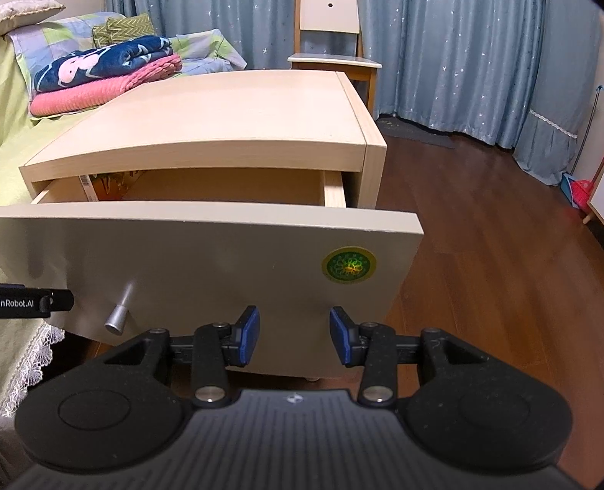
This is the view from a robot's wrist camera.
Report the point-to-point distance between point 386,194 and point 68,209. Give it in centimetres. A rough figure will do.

Around 100 cm, point to point.

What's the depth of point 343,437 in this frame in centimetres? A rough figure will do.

Close to 4 cm.

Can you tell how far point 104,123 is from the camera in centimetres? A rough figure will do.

Around 26 cm.

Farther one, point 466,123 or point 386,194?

Point 466,123 is more distant.

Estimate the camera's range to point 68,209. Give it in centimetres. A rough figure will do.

The camera is 13 cm from point 68,209.

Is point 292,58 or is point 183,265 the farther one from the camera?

Probably point 292,58.

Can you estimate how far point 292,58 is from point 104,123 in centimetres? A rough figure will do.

101 cm or so.

